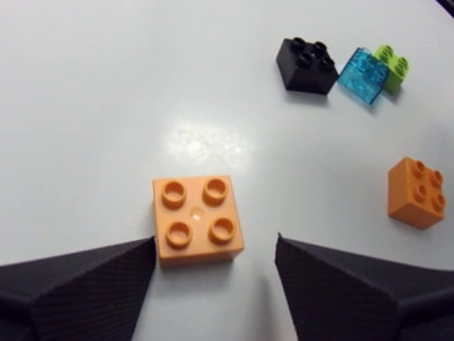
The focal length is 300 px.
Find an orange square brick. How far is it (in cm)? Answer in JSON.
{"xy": [198, 219], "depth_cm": 10.9}
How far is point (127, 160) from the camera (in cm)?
13.8
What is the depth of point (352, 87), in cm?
19.1
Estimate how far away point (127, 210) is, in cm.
12.5
